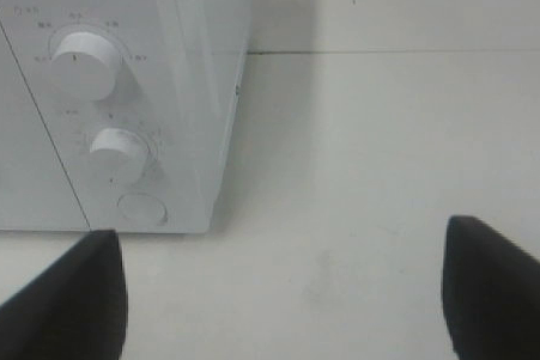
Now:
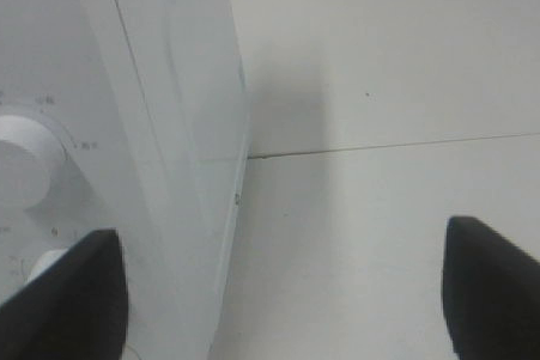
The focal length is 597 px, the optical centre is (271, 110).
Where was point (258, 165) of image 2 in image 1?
[255, 61]
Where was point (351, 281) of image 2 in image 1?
[324, 161]
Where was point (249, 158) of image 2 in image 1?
[248, 54]
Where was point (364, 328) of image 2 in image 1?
[330, 195]
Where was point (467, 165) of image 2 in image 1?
[429, 73]
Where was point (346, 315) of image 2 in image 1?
[318, 185]
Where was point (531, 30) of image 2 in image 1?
out of view
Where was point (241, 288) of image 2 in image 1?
[238, 160]
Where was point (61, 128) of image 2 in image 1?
[122, 44]
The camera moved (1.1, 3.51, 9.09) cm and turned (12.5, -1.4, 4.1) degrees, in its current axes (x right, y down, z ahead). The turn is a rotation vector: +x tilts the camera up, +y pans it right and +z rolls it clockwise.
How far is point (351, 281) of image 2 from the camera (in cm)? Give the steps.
Match in image 1: (324, 161)
Lens distortion: small
Without the rotation = (324, 161) rotated by (-12.5, 1.4, -4.1) degrees = (350, 292)
Parallax in y = 292 - 281 = 11 px
Pixels from centre = 292 - 110 = 182 px
Depth = (focal length × move down - pixels from centre × move ahead) / parallax = (597 × 3.51 - 182 × 9.09) / 11 = (2095.47 - 1654.38) / 11 = 441.09 / 11 = 40.1 cm
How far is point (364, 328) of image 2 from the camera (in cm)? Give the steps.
Match in image 1: (330, 195)
Lens distortion: small
Without the rotation = (330, 195) rotated by (-12.5, 1.4, -4.1) degrees = (360, 329)
Parallax in x = 360 - 364 = -4 px, too small to triangulate
Depth ≈ 36.8 cm
